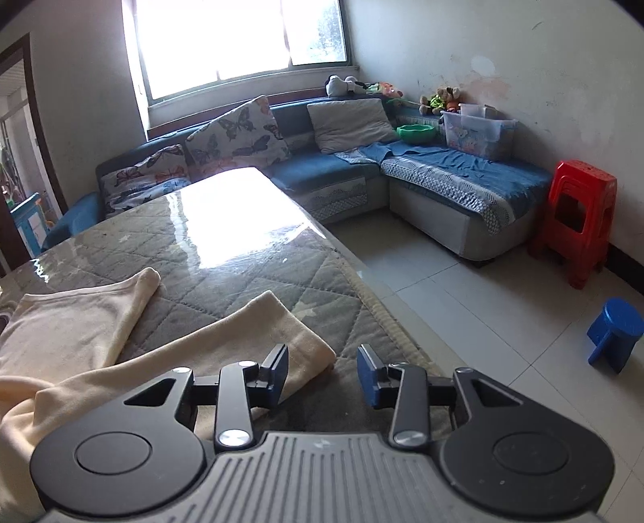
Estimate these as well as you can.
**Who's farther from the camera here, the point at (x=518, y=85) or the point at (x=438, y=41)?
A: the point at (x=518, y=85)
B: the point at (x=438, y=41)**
B

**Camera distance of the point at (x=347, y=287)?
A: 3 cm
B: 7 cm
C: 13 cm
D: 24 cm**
D

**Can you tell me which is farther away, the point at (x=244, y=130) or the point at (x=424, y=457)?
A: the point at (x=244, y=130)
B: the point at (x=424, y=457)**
A

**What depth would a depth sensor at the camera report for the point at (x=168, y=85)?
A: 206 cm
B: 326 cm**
A

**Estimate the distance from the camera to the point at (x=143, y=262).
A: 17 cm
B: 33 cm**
B

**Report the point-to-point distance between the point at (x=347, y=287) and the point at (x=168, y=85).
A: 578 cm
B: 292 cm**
B

